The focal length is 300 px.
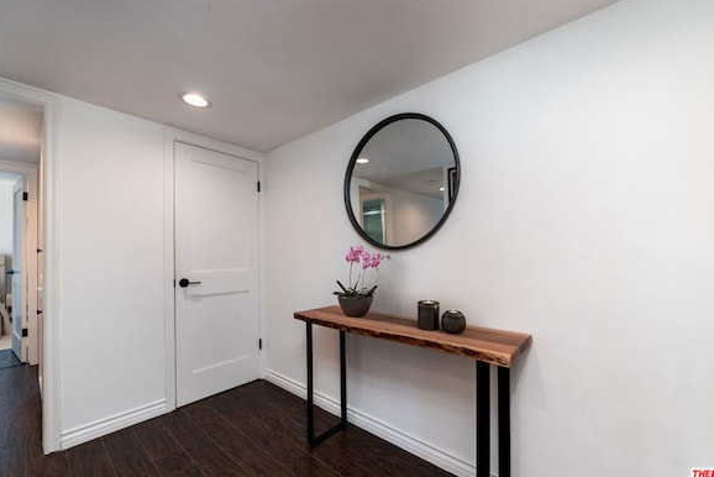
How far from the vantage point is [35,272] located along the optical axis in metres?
3.04

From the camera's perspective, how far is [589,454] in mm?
1215

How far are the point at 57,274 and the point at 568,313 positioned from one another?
2793 millimetres

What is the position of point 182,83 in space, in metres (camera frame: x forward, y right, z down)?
(1.71, -1.01, -0.89)

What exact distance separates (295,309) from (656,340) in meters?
2.17

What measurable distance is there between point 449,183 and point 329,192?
97cm

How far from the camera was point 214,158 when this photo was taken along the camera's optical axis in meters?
2.54

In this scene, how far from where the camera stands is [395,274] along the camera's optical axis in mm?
1893

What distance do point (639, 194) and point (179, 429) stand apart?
2.84m

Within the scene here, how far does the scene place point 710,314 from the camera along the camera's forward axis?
103 cm

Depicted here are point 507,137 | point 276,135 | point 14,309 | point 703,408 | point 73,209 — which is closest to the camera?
point 703,408

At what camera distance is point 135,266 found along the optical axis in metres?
2.08

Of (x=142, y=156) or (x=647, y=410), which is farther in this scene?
(x=142, y=156)

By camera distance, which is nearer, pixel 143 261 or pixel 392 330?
pixel 392 330

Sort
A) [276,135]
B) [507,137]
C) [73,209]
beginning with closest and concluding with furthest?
[507,137] < [73,209] < [276,135]

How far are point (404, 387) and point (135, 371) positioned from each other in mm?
1887

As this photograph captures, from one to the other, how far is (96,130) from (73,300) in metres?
1.12

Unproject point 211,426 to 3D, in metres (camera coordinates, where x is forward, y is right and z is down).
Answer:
(1.98, -1.01, 1.31)

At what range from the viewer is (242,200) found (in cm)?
274

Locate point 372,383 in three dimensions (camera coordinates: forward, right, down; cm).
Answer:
(197, 10, 99)

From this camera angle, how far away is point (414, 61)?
1.57m

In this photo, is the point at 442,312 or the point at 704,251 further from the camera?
the point at 442,312

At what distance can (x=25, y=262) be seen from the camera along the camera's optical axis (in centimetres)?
308
